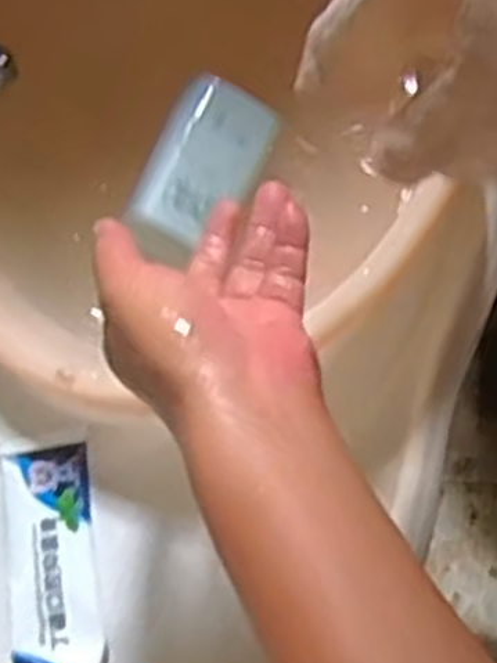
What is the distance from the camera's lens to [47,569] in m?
0.610

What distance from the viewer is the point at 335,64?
1.362 feet

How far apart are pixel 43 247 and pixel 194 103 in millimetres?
134

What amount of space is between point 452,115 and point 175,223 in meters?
0.282

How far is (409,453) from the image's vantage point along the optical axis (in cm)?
63.9

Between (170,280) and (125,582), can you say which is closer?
(170,280)

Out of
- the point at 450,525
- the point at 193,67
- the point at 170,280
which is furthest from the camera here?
the point at 450,525

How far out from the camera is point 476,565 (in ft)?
4.324

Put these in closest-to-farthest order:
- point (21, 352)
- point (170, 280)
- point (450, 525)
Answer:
point (170, 280) → point (21, 352) → point (450, 525)

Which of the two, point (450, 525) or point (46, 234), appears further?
point (450, 525)

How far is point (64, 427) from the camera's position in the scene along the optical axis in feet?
2.114

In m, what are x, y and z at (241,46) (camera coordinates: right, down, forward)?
(-0.004, -0.179, 0.658)

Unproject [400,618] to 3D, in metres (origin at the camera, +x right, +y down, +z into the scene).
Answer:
(0.047, 0.088, 0.327)

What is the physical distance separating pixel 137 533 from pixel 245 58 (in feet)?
0.979

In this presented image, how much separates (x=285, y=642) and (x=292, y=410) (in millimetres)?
82

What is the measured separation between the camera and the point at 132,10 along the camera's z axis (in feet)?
2.134

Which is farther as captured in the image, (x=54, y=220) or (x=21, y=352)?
(x=54, y=220)

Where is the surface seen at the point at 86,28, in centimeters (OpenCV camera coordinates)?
(-10.0, -18.8, 65.4)

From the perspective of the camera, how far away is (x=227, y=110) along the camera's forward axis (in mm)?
633

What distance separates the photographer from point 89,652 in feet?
1.948

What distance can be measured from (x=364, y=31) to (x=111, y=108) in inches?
12.36

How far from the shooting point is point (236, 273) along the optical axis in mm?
478

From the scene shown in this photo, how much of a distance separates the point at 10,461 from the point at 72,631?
0.352 ft
